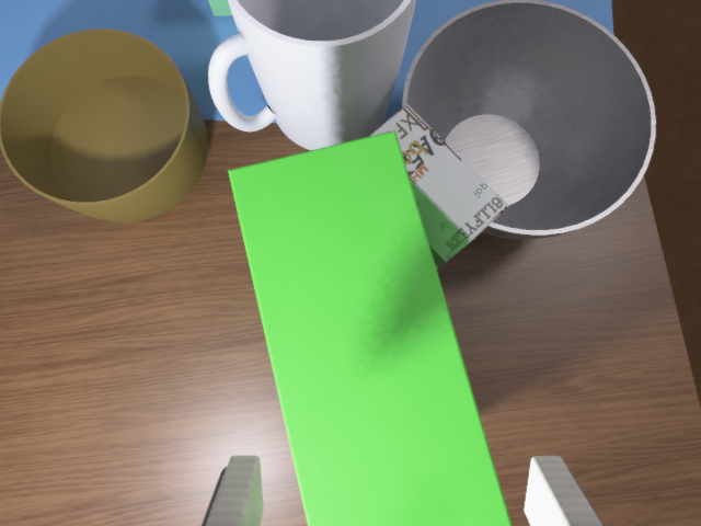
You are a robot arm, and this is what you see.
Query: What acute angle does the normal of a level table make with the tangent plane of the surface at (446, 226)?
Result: 1 deg
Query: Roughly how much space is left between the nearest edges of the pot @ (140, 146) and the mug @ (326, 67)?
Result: 24 mm
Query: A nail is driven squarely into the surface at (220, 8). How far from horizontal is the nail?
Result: 0 deg
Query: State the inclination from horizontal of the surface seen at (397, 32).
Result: 89 deg
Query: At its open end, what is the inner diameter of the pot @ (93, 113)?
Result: 116 mm
